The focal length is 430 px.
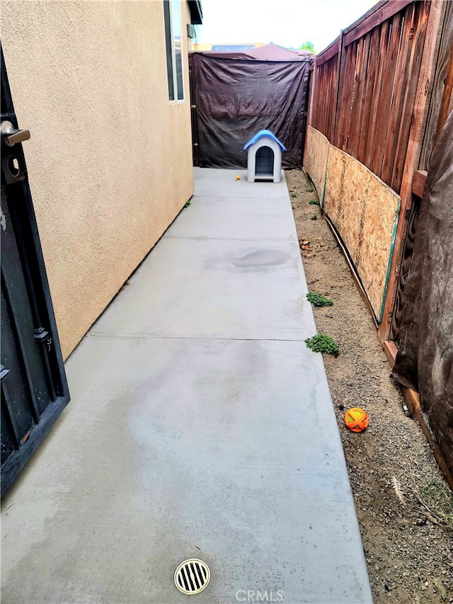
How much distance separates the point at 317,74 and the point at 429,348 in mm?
8013

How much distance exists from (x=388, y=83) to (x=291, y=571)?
11.6 ft

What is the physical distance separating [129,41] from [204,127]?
663 cm

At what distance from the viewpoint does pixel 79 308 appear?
3.14 metres

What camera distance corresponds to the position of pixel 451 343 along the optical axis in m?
1.94

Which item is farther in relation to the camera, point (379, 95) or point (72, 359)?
point (379, 95)

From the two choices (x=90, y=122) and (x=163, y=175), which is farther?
(x=163, y=175)

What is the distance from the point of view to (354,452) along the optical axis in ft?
7.92

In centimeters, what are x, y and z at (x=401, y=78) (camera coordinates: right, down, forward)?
(127, -161, 314)

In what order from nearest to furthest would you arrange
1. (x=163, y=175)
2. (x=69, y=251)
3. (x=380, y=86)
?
(x=69, y=251)
(x=380, y=86)
(x=163, y=175)

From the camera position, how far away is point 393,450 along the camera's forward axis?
2.42m

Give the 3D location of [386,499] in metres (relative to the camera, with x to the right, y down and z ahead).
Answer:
(0.79, 0.97, 2.13)

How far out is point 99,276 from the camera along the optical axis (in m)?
3.51

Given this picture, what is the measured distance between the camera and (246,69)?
33.0ft

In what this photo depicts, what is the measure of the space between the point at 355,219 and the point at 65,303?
2965mm

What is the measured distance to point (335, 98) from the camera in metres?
6.25

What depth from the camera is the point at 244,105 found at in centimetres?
1031

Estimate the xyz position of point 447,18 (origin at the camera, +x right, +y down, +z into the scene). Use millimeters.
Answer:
(1199, -1535, 2350)

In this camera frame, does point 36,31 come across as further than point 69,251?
No

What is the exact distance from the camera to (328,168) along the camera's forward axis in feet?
20.7

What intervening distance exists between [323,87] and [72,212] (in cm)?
635

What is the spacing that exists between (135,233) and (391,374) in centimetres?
283

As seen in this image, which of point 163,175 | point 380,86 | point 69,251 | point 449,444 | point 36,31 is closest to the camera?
point 449,444
